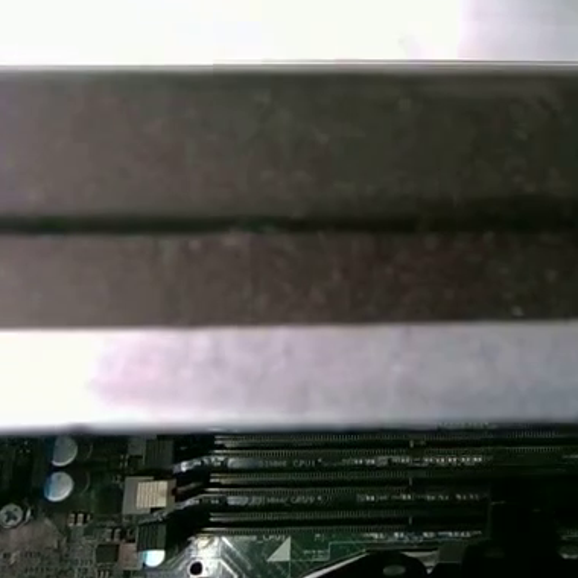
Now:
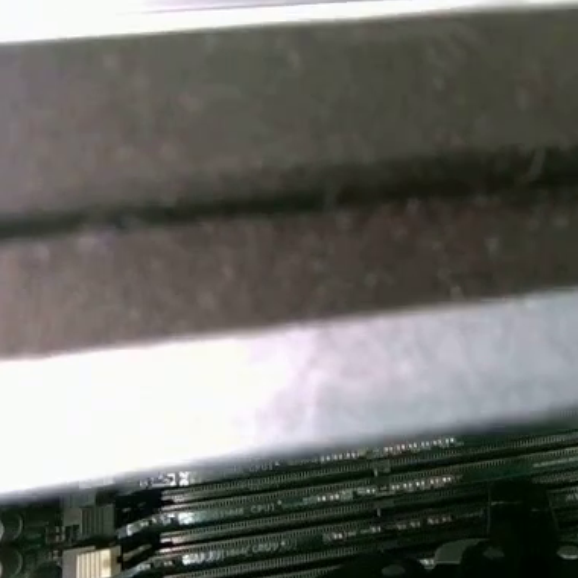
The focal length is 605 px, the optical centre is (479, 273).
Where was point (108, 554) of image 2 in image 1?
[165, 485]
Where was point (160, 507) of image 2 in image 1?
[212, 449]
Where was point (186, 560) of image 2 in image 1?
[231, 501]
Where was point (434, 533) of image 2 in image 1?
[461, 507]
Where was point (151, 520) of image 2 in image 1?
[203, 461]
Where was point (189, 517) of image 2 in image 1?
[237, 463]
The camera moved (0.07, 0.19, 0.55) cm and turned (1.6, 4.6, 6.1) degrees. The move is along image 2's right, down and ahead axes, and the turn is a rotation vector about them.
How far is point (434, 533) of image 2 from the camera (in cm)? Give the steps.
Match in image 1: (461, 507)
Lens distortion: small
With the camera's turn undone = (461, 507) rotated by (-1.6, -4.6, -6.1) degrees = (438, 531)
Disparity in x = 438 - 434 = 4 px, too small to triangulate
Depth by eye ≈ 16.2 cm
